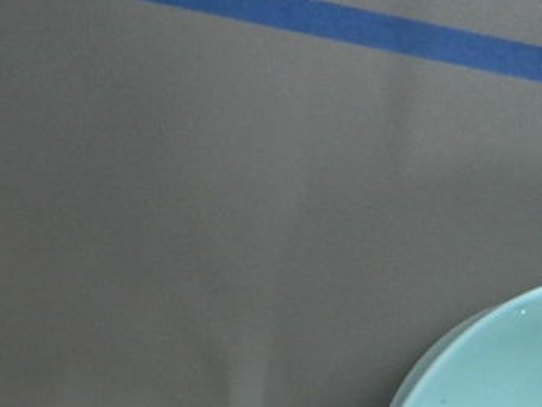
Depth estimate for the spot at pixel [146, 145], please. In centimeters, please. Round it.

19

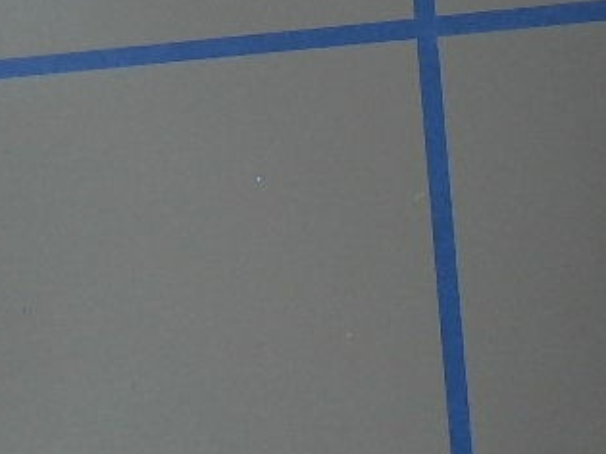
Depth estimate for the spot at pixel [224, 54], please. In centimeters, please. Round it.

43

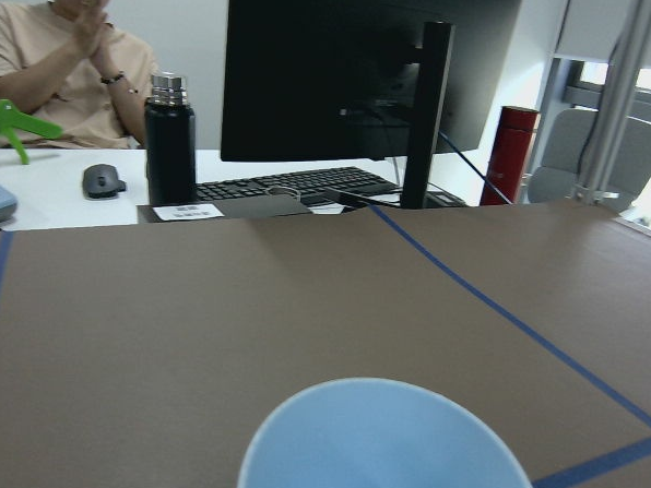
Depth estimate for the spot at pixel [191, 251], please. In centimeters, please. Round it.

49

